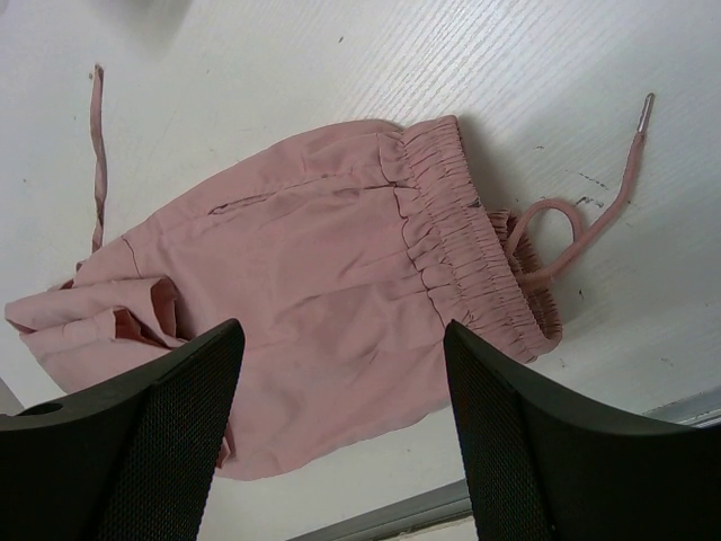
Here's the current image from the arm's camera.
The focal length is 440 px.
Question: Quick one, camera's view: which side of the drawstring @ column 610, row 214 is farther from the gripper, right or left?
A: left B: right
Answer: B

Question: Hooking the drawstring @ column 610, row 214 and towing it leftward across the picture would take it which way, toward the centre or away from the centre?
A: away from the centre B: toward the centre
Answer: B

